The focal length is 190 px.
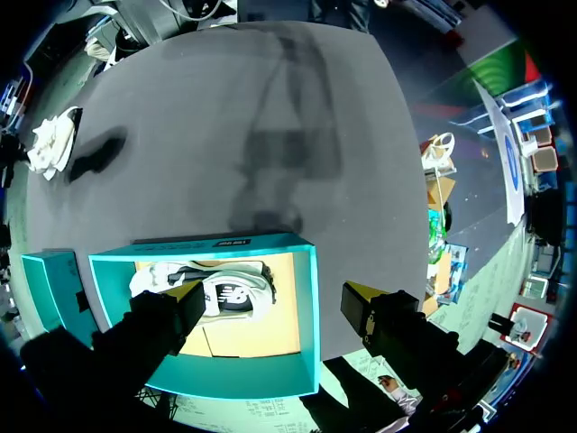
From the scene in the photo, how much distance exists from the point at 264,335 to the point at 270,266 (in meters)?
0.163

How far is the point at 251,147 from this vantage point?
1.168ft

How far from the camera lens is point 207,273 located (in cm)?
29.2

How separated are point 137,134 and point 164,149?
10.3 centimetres

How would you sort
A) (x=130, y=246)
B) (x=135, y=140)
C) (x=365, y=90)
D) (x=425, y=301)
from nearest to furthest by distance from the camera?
(x=130, y=246), (x=135, y=140), (x=365, y=90), (x=425, y=301)

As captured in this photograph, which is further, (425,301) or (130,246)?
(425,301)

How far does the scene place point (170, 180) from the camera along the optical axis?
0.340 metres

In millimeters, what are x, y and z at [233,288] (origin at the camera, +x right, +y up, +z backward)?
(-85, -125, -306)

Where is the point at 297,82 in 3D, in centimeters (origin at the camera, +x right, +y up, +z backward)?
(3.5, 30.7, -36.2)

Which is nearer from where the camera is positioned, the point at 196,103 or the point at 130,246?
the point at 130,246

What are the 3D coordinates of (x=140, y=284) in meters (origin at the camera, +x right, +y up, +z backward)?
(-0.267, -0.129, -0.269)

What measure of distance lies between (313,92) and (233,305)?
465 mm

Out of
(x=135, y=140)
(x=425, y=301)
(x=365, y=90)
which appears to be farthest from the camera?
(x=425, y=301)

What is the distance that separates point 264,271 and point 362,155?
32.1 cm

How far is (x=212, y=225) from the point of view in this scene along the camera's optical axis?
35.1cm

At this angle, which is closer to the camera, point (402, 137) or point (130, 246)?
point (130, 246)

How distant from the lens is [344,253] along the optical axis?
0.380 metres

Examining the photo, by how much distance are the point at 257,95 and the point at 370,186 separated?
0.317 m

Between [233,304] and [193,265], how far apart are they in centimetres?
9.6

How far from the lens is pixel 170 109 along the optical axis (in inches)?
13.11

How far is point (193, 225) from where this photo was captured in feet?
1.138

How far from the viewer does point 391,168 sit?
391 millimetres

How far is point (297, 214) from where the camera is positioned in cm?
36.8
